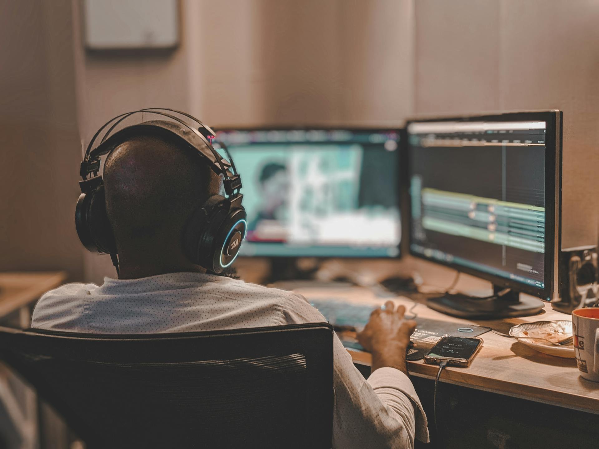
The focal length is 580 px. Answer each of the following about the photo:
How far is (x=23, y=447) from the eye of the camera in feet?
6.93

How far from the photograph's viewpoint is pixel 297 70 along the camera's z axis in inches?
82.9

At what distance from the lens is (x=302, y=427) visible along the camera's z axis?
0.79 meters

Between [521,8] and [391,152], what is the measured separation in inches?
21.6

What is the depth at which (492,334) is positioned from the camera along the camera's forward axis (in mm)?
1320

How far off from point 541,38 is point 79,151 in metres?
1.56

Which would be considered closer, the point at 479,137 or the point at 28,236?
the point at 479,137

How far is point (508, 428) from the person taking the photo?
1.15 meters

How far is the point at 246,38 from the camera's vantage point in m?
2.14

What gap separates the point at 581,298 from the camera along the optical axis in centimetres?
139

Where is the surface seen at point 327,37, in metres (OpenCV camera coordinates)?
(0.10, -0.67, 2.07)

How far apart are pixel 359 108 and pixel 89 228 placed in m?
1.27

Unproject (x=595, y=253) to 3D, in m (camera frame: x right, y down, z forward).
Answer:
(0.73, 0.07, 1.43)

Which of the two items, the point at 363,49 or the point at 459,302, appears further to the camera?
the point at 363,49

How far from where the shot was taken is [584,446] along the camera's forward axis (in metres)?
1.07

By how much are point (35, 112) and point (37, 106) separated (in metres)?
0.02

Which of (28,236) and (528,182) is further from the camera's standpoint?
(28,236)

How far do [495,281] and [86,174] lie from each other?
98 cm

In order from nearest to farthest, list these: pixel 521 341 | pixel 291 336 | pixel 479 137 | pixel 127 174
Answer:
1. pixel 291 336
2. pixel 127 174
3. pixel 521 341
4. pixel 479 137

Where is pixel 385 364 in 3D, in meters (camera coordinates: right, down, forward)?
(0.17, 0.28, 1.14)

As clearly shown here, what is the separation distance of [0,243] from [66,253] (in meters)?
0.26

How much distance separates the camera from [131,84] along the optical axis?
205 cm

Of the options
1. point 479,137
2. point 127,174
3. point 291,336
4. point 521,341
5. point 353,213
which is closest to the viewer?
point 291,336
